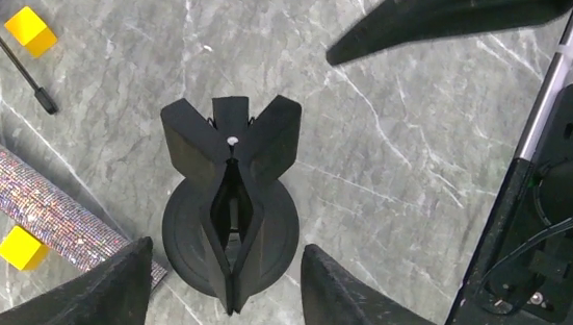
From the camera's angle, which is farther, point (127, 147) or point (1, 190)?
point (127, 147)

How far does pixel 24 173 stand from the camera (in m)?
0.32

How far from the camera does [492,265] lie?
1.247 feet

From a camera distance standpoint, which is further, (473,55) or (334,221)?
(473,55)

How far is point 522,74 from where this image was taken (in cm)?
42.8

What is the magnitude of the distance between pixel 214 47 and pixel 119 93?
0.09 metres

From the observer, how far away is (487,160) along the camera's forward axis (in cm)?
40.6

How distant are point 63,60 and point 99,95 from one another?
0.04 meters

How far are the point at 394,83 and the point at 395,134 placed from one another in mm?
46

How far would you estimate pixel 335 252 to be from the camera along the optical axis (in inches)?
14.60

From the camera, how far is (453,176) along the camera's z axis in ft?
1.31

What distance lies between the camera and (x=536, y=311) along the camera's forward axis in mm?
373

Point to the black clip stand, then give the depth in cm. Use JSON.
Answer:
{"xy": [231, 231], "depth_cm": 15.2}

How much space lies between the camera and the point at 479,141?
0.41 m

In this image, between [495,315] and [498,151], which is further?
[498,151]

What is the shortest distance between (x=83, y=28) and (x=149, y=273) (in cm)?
31.3

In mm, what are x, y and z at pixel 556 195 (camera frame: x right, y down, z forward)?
(211, 26, 370)

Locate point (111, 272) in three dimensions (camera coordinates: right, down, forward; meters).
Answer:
(-0.043, 0.027, 0.105)
